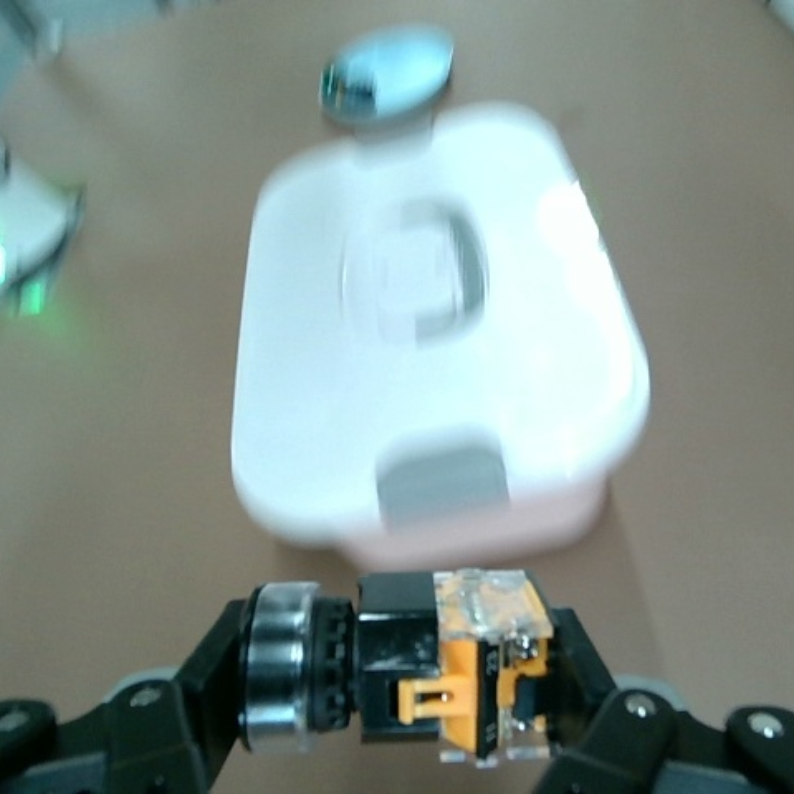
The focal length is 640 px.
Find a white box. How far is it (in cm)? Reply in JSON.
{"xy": [429, 363], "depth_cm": 37.6}
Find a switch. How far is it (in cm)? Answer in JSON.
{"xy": [457, 662], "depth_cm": 13.0}
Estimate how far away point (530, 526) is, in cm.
43.6
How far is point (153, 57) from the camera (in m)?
1.106
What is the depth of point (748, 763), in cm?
9.6
